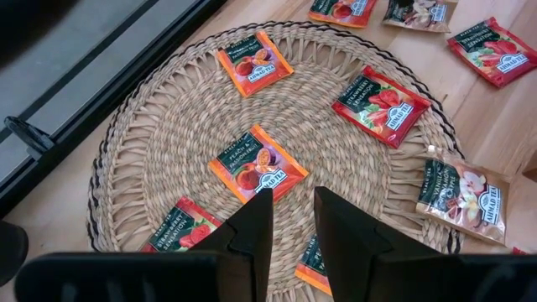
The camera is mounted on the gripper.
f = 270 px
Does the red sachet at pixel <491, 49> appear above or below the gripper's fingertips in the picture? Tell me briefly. In the picture, the red sachet at pixel <491, 49> is above the gripper's fingertips.
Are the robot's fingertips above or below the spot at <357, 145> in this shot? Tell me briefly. The robot's fingertips appear below the spot at <357, 145> in the shot.
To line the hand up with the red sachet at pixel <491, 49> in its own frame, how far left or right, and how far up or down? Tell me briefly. Move the gripper 22.3 centimetres right and 6.2 centimetres up.
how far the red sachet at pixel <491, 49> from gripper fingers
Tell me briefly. 31.2 centimetres.
